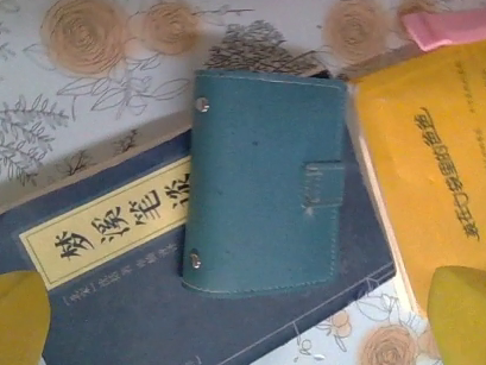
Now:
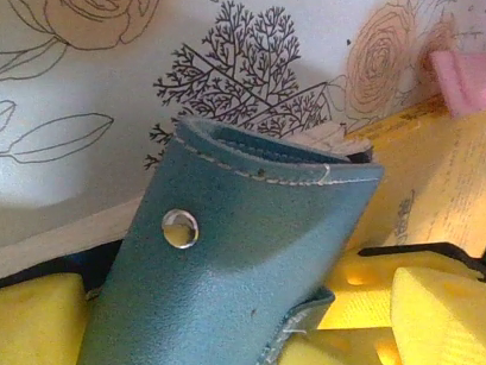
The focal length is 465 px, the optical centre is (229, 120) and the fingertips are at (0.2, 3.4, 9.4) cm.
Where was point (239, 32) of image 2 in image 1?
[241, 35]
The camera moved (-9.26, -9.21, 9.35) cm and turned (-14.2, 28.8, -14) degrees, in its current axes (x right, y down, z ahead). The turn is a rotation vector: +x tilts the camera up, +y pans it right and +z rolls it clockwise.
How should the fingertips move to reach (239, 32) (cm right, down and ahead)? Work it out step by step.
Match in image 1: (241, 35)
Lens distortion: small
Corrected for the turn = (241, 35) rotated by (14.2, -28.8, 14) degrees = (23, -138)
Disparity in x = 23 − 239 = -216 px
Pixels from centre = 23 − 229 = -206 px
Depth = (focal length × move right − pixels from centre × move ahead) / disparity = (465 × (-9.26) − (-206) × 9.35) / (-216) = (-4305.9 − (-1926.1)) / (-216) = -2379.8 / (-216) = 11.0 cm
Right of the camera = (x − centre x) × depth / focal length = (239 − 229) × 11.0 / 465 = 0.2 cm
Down from the camera = (y − centre y) × depth / focal length = (32 − 120) × 11.0 / 465 = -2.1 cm
From the fingertips = (right, down, depth) − fingertips = (0.2, -2.1, 11.0) − (0.2, 3.4, 9.4) = (0.0, -5.5, 1.6) cm
Between the fingers? no
